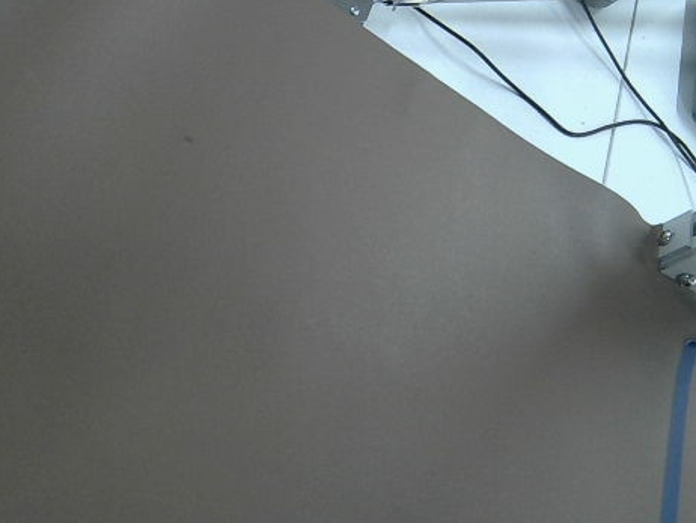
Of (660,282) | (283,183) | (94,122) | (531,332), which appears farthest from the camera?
(660,282)

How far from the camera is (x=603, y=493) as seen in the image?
12.55 inches

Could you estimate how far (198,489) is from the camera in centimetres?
24.2

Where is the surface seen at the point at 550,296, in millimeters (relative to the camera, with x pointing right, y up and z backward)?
(101, -17, -350)

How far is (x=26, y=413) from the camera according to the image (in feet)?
0.746

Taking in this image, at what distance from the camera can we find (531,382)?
1.064 ft

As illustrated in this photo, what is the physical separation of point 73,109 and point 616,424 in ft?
0.923

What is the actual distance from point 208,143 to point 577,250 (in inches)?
7.91

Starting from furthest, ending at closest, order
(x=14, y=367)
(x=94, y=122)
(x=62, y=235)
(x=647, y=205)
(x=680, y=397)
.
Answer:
(x=647, y=205) → (x=680, y=397) → (x=94, y=122) → (x=62, y=235) → (x=14, y=367)

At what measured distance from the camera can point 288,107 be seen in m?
0.320

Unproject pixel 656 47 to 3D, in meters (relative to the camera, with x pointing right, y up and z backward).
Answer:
(0.307, 0.213, -0.688)

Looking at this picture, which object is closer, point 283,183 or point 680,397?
point 283,183

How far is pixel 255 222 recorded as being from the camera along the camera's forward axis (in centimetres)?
29.1

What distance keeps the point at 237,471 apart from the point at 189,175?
0.384ft

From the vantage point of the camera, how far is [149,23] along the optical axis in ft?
0.993

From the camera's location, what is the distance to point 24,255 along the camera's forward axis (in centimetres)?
24.5

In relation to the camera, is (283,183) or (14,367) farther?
(283,183)

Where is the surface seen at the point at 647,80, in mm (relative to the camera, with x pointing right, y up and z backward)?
(285, 172, -660)

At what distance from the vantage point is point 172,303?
10.32 inches

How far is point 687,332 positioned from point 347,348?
211mm

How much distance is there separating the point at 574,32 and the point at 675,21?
16.7 cm

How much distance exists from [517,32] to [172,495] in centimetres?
49.8

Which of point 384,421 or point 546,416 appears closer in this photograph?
point 384,421
